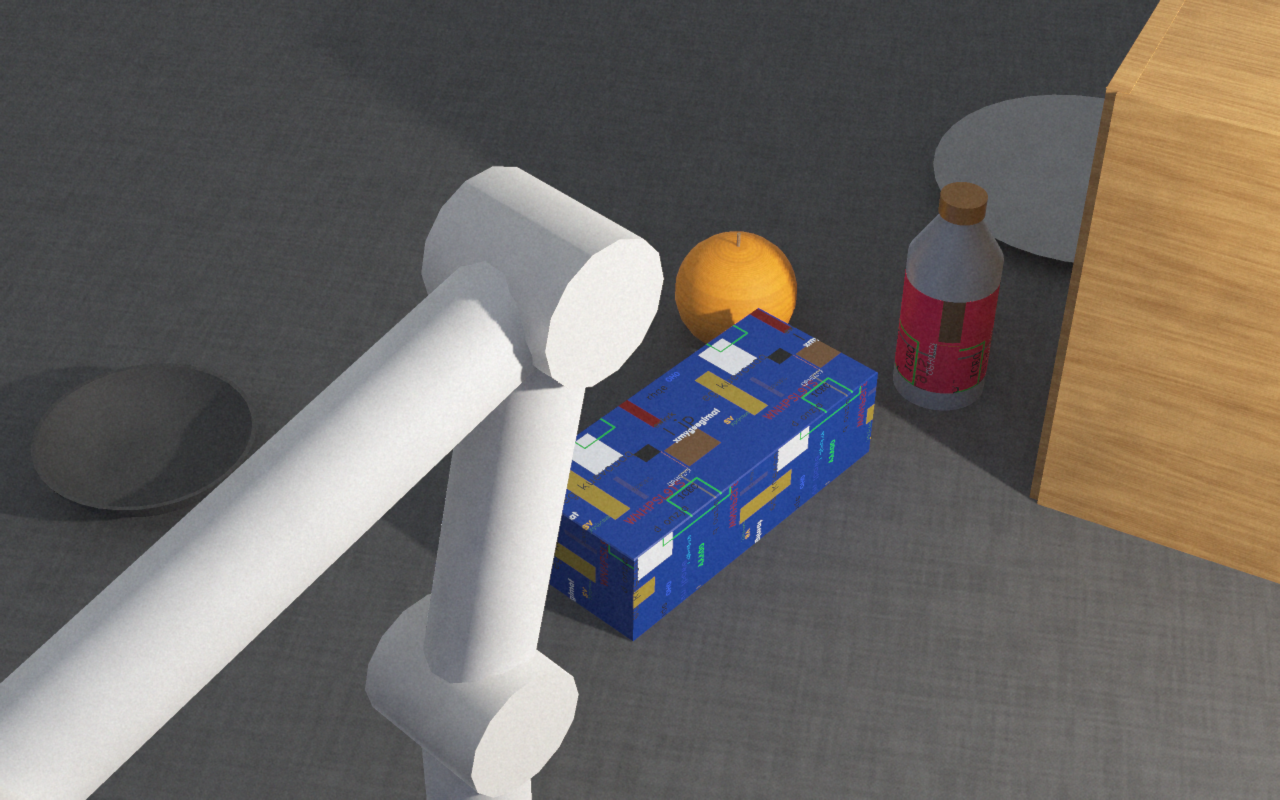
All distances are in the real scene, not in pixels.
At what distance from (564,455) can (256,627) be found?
162 mm

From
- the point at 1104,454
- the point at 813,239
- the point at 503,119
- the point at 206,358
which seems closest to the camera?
the point at 1104,454

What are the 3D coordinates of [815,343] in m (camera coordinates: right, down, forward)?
(0.113, -0.036, 1.283)

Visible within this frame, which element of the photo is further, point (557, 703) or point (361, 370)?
point (557, 703)

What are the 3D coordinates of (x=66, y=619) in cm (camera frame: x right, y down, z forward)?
(-34.2, 13.1, 118.6)

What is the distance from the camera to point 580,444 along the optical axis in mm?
1207

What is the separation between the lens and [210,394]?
131.1 centimetres

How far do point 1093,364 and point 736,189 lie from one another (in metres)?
0.426

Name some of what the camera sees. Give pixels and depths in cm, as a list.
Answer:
- bottle (949, 304): 128.1 cm

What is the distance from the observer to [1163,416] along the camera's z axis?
1.184 meters

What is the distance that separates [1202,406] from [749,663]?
0.306 m

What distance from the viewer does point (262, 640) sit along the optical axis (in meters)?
1.175

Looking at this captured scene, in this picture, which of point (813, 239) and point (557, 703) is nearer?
point (557, 703)

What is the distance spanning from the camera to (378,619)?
3.900 ft

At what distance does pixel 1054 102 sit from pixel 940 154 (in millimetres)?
129

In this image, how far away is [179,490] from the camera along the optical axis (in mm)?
1266

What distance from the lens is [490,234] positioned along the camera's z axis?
30.57 inches

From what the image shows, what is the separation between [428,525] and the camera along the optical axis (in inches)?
49.22
